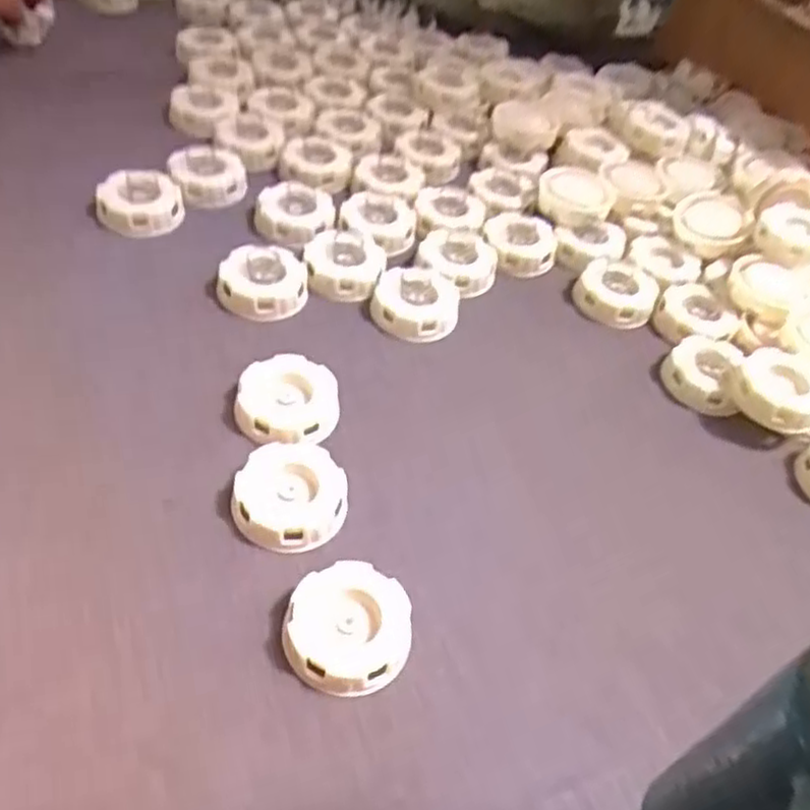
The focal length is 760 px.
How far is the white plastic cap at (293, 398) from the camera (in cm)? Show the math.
Edge pixels: (234, 400), (339, 400)
Actual span ≈ 6.6 cm
Span in the image = 339 − 234 = 105 px
Depth = focal length × actual span ÷ span in the image = 760 × 6.6 ÷ 105 = 47.8 cm
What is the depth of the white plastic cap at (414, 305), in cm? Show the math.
Edge pixels: (369, 304), (459, 304)
Actual span ≈ 6.6 cm
Span in the image = 459 − 369 = 90 px
Depth = focal length × actual span ÷ span in the image = 760 × 6.6 ÷ 90 = 55.7 cm
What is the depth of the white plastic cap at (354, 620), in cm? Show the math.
Edge pixels: (346, 559), (345, 697)
Actual span ≈ 6.9 cm
Span in the image = √((346 − 345)² + (697 − 559)²) = 138 px
Depth = focal length × actual span ÷ span in the image = 760 × 6.9 ÷ 138 = 38.0 cm
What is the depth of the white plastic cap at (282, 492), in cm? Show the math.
Edge pixels: (230, 498), (348, 498)
Actual span ≈ 6.6 cm
Span in the image = 348 − 230 = 118 px
Depth = focal length × actual span ÷ span in the image = 760 × 6.6 ÷ 118 = 42.5 cm
